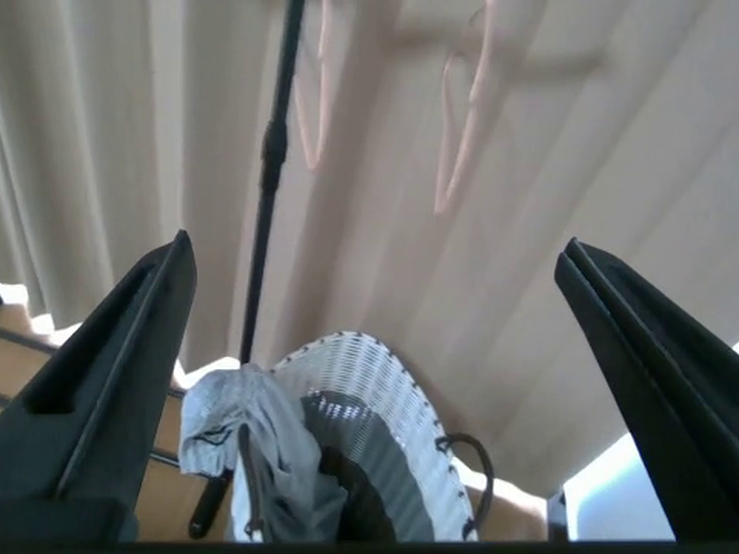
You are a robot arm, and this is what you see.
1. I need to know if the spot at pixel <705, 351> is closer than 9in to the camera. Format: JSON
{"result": true}
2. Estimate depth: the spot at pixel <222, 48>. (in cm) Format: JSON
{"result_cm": 73.4}
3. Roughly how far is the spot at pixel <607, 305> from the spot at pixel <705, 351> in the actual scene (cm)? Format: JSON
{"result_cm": 3.5}
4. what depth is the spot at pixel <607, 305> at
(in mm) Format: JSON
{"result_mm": 168}
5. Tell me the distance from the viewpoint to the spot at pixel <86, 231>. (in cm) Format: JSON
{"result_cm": 100.4}
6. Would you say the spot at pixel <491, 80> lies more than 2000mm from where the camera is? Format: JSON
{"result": false}
